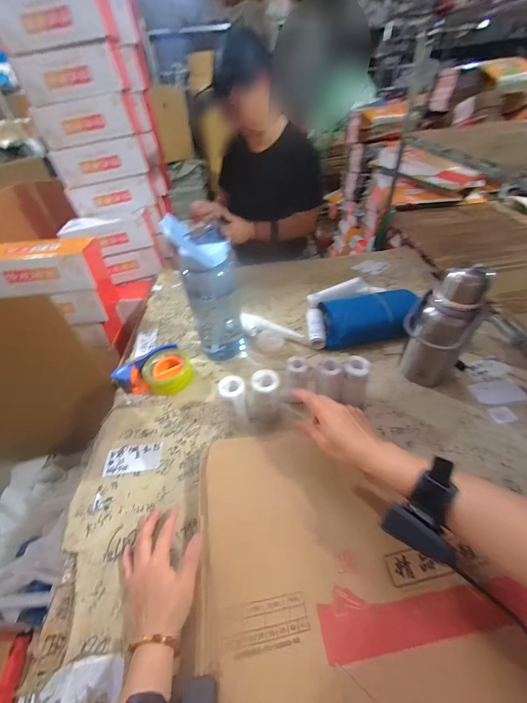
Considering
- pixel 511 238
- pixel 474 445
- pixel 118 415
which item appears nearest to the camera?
pixel 474 445

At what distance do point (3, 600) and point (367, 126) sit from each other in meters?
2.715

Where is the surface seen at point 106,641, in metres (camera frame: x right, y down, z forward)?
(-0.199, 0.367, 0.355)

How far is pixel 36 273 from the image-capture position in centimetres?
77.8

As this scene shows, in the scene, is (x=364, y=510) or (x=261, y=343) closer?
(x=364, y=510)

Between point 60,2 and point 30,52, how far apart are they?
0.159 m

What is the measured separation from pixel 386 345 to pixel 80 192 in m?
1.221

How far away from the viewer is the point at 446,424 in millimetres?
529

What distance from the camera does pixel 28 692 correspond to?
0.324 m

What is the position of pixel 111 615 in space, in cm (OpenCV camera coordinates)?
(-20.1, 35.0, 37.2)

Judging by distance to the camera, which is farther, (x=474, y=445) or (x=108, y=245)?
(x=108, y=245)

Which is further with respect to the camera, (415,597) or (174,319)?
(174,319)

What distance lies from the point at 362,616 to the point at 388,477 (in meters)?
0.165

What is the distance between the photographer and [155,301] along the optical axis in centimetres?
90.8

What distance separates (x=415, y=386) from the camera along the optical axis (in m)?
0.584

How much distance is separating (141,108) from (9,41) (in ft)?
1.288

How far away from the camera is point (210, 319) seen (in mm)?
629

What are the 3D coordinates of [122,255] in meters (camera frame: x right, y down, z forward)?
(-0.534, -0.363, 1.062)

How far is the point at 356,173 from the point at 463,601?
246.1 centimetres

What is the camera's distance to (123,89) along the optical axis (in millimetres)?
915

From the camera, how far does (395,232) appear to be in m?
1.338

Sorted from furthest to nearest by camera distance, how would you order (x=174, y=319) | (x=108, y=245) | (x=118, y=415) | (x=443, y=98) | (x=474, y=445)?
(x=443, y=98) → (x=108, y=245) → (x=174, y=319) → (x=118, y=415) → (x=474, y=445)

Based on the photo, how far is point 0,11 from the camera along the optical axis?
75.9 centimetres
